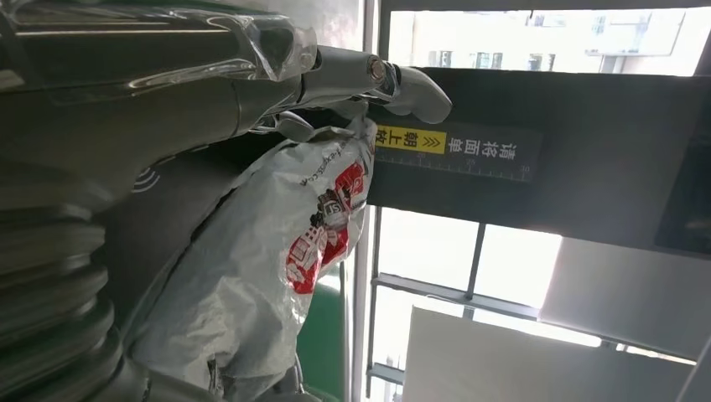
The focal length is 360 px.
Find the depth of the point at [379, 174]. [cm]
39 centimeters

